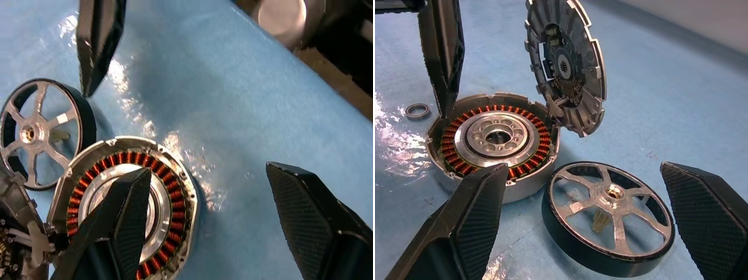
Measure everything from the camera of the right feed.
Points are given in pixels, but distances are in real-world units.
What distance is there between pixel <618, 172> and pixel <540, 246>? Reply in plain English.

A straight line from pixel <618, 172> to pixel <540, 246> would be 84 millimetres long.

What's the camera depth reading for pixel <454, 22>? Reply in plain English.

Pixel <454, 22> has a depth from the camera of 128 millimetres.

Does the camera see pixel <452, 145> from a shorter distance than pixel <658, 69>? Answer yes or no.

Yes

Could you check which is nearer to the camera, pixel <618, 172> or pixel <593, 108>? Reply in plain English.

Of pixel <593, 108> and pixel <618, 172>, the one nearer the lens is pixel <593, 108>.

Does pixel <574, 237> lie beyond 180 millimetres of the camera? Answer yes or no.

No

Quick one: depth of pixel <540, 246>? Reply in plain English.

Relative to the camera, pixel <540, 246> sits at a depth of 155 millimetres.

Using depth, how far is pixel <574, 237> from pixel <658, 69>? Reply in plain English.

Pixel <574, 237> and pixel <658, 69> sit about 345 millimetres from each other.

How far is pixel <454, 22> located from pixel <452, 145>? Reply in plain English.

The estimated distance from pixel <452, 145> to pixel <454, 22> is 82 millimetres.

